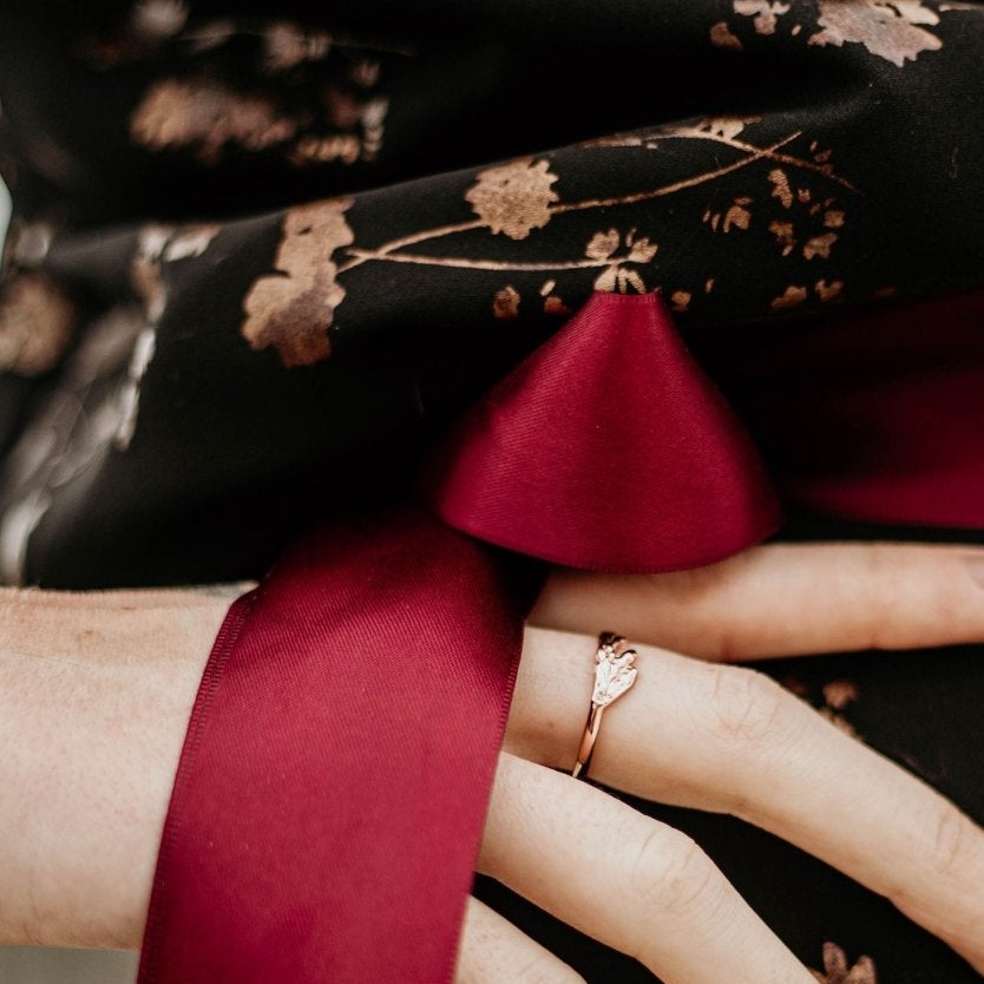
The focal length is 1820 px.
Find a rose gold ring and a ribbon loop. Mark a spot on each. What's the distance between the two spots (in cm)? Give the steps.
Rose gold ring: pixel (607, 690), depth ≈ 24.2 cm
Ribbon loop: pixel (607, 452), depth ≈ 23.4 cm
Offset across the image ≈ 3.1 cm
Depth offset = 24.2 − 23.4 = 0.8 cm
Total distance = √(offset across the image² + depth offset²) = √(3.1² + 0.8²) = 3.2 cm
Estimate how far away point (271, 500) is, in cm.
26.5
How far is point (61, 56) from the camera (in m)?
0.297
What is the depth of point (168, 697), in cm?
23.5
